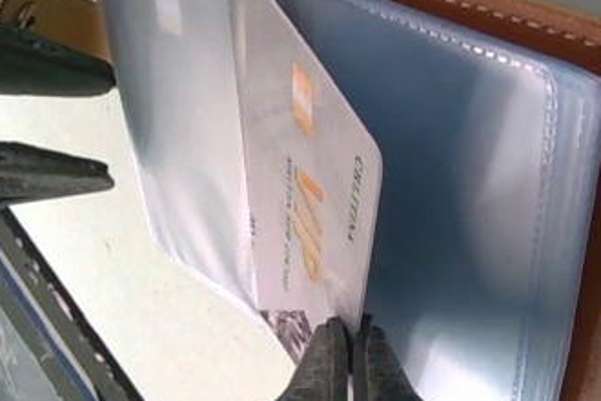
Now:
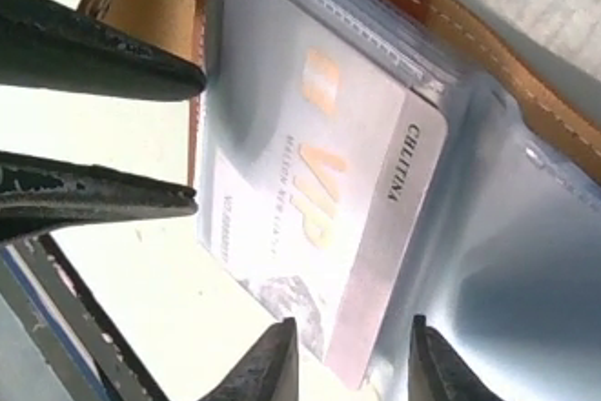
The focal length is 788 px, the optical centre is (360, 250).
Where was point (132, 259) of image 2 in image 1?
[107, 272]
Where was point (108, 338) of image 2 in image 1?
[100, 357]
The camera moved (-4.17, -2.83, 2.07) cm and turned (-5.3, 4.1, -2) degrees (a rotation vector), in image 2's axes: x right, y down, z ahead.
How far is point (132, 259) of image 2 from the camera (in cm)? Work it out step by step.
Match in image 1: (107, 272)
Lens distortion: small
With the camera's turn undone = (107, 272) rotated by (5.3, -4.1, 2) degrees = (43, 189)
Shift in x = 43 - 132 = -89 px
Pixels from centre = 43 - 360 = -317 px
Depth = (focal length · move right - pixels from centre · move ahead) / shift = (788 · (-4.17) - (-317) · 2.07) / (-89) = (-3285.96 - (-656.19)) / (-89) = -2629.77 / (-89) = 29.5 cm
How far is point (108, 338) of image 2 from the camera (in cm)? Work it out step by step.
Match in image 1: (100, 357)
Lens distortion: small
With the camera's turn undone = (100, 357) rotated by (5.3, -4.1, 2) degrees = (36, 275)
Shift in x = 36 - 108 = -72 px
Pixels from centre = 36 - 360 = -324 px
Depth = (focal length · move right - pixels from centre · move ahead) / shift = (788 · (-4.17) - (-324) · 2.07) / (-72) = (-3285.96 - (-670.68)) / (-72) = -2615.28 / (-72) = 36.3 cm
